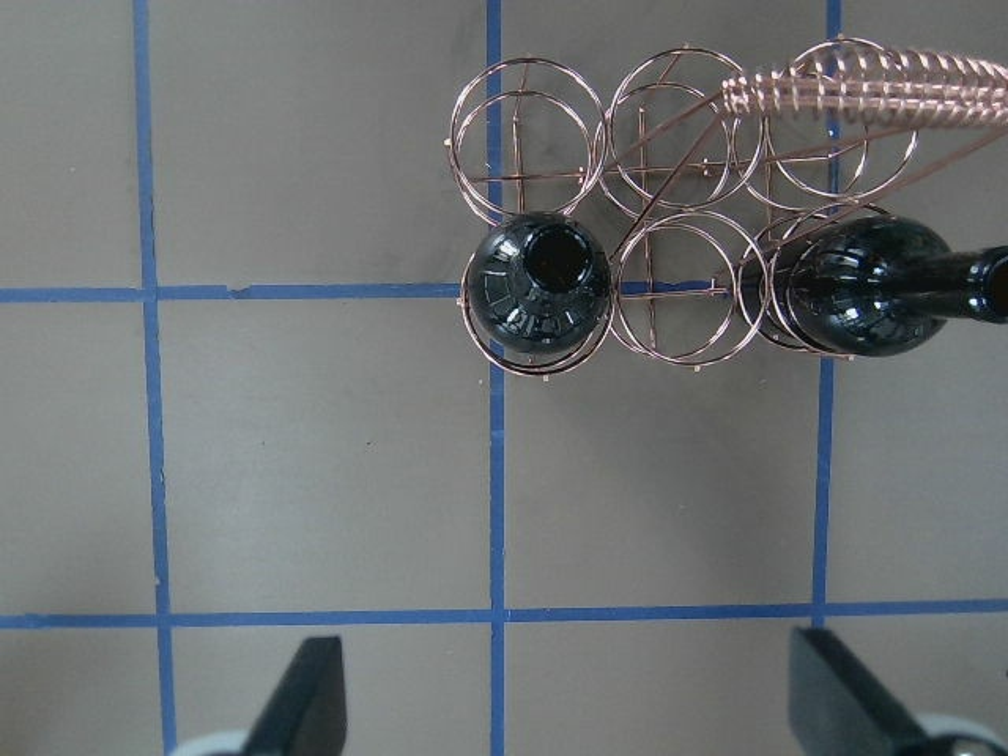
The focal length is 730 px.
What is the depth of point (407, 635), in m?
0.540
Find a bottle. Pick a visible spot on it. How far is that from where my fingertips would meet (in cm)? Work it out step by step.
Where the fingertips would meet: at (562, 647), depth ≈ 16.0 cm
Bottle: at (537, 292), depth ≈ 26.5 cm
Ahead = object depth − fingertip depth = 26.5 − 16.0 = 10.5 cm
Right of the fingertips ≈ -0.2 cm
Down from the fingertips ≈ -9.0 cm
Total distance = √(ahead² + right² + down²) = √(10.5² + (-0.2)² + (-9.0)²) = 13.8 cm
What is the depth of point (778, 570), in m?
0.541
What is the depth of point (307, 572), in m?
0.534
